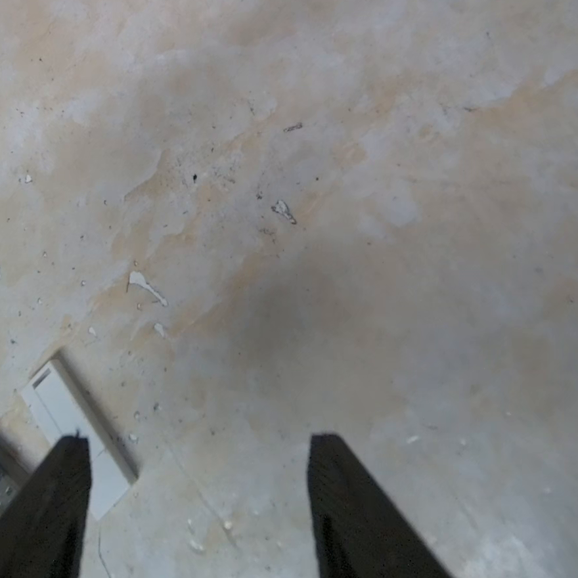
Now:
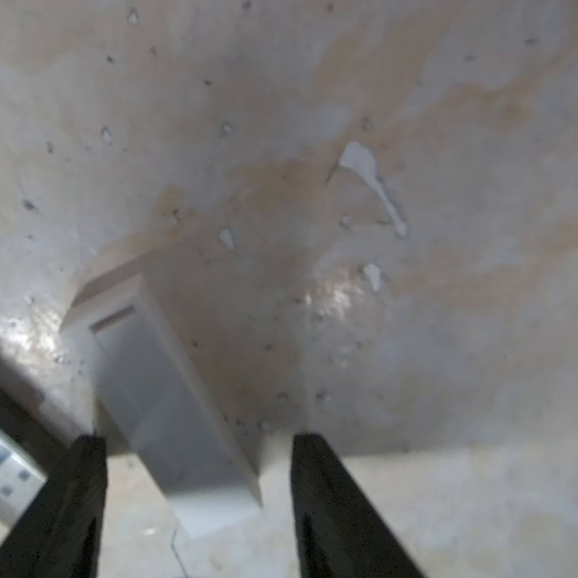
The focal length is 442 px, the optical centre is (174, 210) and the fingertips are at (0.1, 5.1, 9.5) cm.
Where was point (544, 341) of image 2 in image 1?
[256, 339]
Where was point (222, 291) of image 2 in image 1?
[95, 358]
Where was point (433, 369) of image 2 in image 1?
[207, 373]
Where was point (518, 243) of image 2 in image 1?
[217, 292]
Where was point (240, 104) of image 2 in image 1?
[86, 272]
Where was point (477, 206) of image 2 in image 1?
[192, 281]
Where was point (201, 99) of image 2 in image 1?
[72, 275]
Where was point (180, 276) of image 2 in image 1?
[75, 355]
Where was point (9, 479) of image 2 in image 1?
[1, 495]
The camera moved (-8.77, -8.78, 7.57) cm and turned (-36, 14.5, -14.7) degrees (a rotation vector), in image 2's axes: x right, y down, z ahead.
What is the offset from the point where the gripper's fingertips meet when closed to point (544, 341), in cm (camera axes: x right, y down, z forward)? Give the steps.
Match in image 1: (256, 339)
Lens distortion: small
Corrected for the turn = (256, 339) rotated by (36, -14.5, 14.7) degrees = (142, 55)
Shift in x = 142 - 544 = -402 px
Pixels from centre = 142 - 174 = -32 px
Depth = (focal length * move right - pixels from centre * move ahead) / shift = (442 * (-8.77) - (-32) * 7.57) / (-402) = (-3876.34 - (-242.24)) / (-402) = -3634.1 / (-402) = 9.0 cm
Right of the camera: about 7.6 cm
Down from the camera: about 2.5 cm
From the fingertips = (right, down, depth) - fingertips = (7.6, 2.5, 9.0) - (0.1, 5.1, 9.5) = (7.5, -2.6, -0.5) cm
Is that point where the fingertips would close? no
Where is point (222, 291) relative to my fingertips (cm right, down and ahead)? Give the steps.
Match in image 1: (95, 358)
Lens distortion: small
Corrected for the turn = (95, 358) rotated by (36, -14.5, 14.7) degrees = (-34, 28)
Shift in y = 28 - 291 = -263 px
Pixels from centre = 28 - 210 = -182 px
Depth = (focal length * move down - pixels from centre * move ahead) / shift = (442 * (-8.78) - (-182) * 7.57) / (-263) = (-3880.76 - (-1377.74)) / (-263) = -2503.02 / (-263) = 9.5 cm
Right of the camera = (x - centre x) * depth / focal length = (222 - 174) * 9.5 / 442 = 1.0 cm
Down from the camera = (y - centre y) * depth / focal length = (291 - 210) * 9.5 / 442 = 1.7 cm
From the fingertips = (right, down, depth) - fingertips = (1.0, 1.7, 9.5) - (0.1, 5.1, 9.5) = (0.9, -3.4, 0.0) cm
Is that point where the fingertips would close? no
